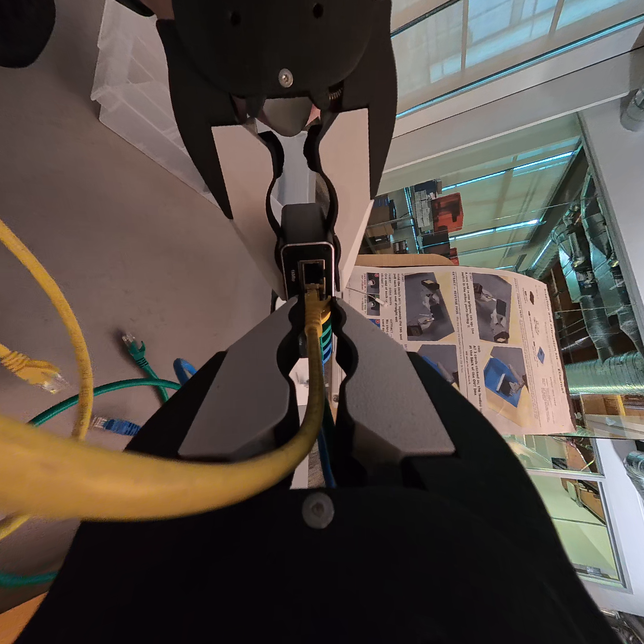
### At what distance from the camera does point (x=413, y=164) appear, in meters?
Looks like 3.201 meters.

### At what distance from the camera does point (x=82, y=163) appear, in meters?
Looks like 0.264 meters.

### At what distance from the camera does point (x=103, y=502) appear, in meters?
Looks like 0.036 meters.

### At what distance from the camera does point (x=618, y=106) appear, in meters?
Looks like 2.388 meters.

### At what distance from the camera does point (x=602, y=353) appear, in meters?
Looks like 3.367 meters.

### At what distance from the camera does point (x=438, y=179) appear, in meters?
Looks like 3.319 meters.

